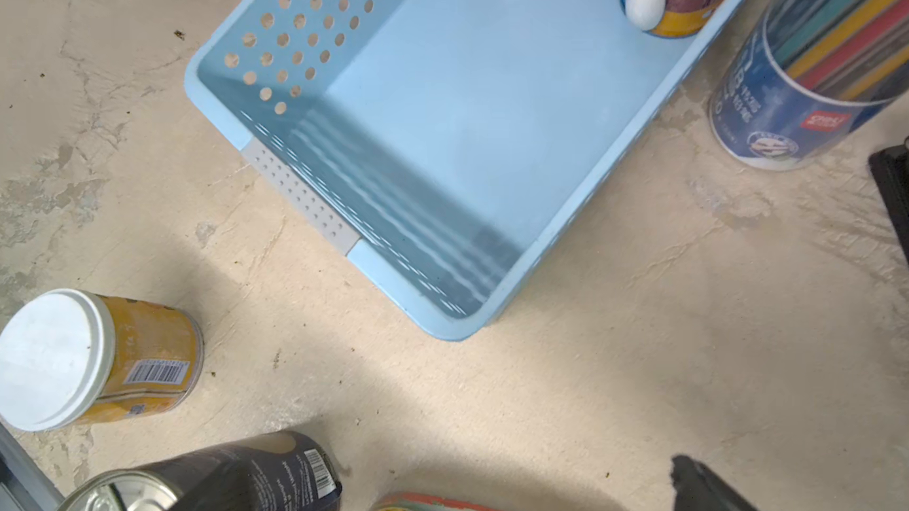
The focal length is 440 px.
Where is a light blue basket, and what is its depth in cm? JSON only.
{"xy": [438, 89], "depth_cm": 30.9}
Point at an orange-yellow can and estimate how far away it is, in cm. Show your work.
Pixel: (94, 359)
Edge pixels: (86, 292), (103, 421)
Apparent size = sqrt((103 - 86)^2 + (421 - 292)^2) = 130 px
Physical size ≈ 6.7 cm
Distance = focal length * physical size / apparent size = 440 * 6.7 / 130 = 22.7 cm
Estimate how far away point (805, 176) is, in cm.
25.2
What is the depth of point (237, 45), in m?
0.25
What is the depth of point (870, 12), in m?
0.15
